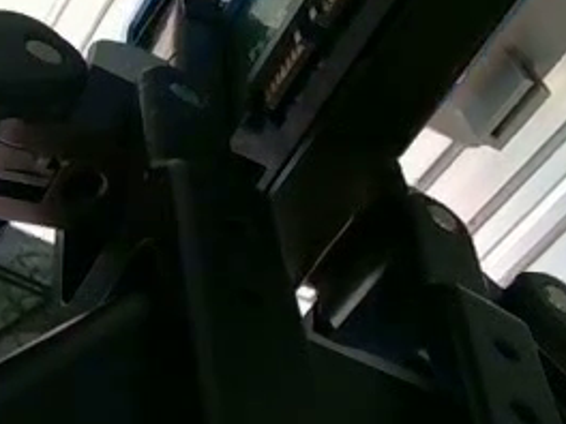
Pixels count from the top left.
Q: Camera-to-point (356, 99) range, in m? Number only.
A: 0.114
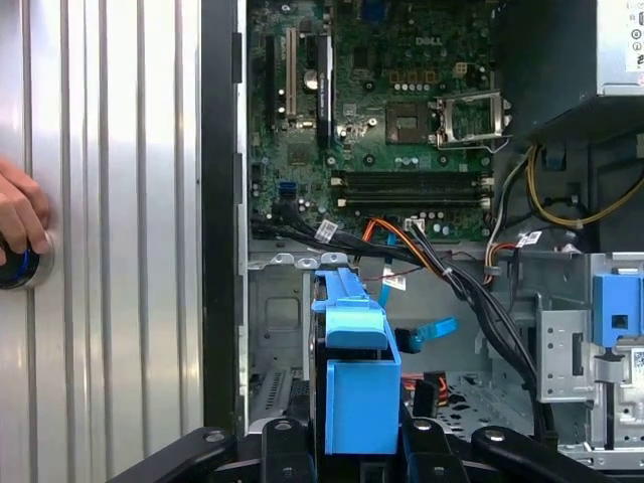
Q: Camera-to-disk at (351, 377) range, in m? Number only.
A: 0.111
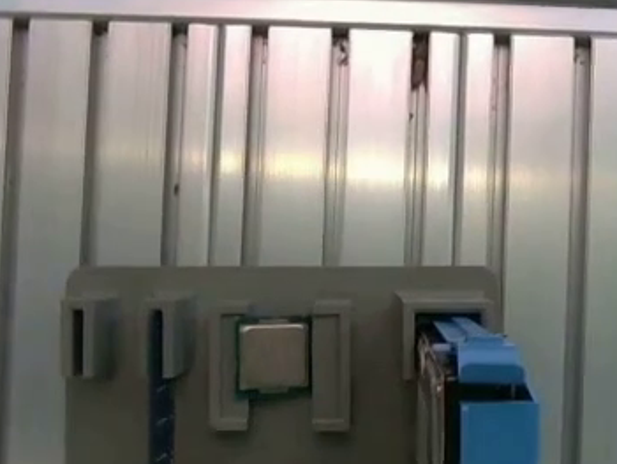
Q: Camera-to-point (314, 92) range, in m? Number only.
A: 0.348
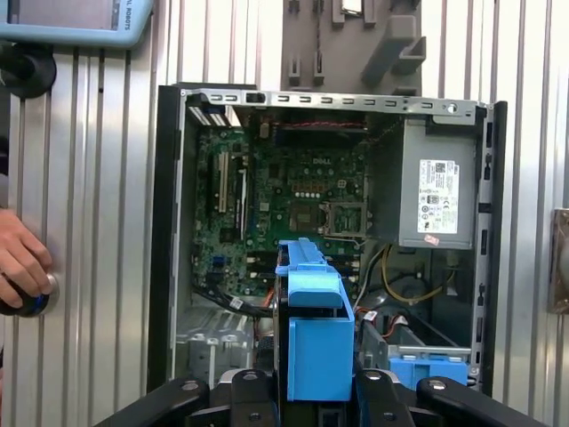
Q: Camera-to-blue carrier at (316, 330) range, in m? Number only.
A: 0.111
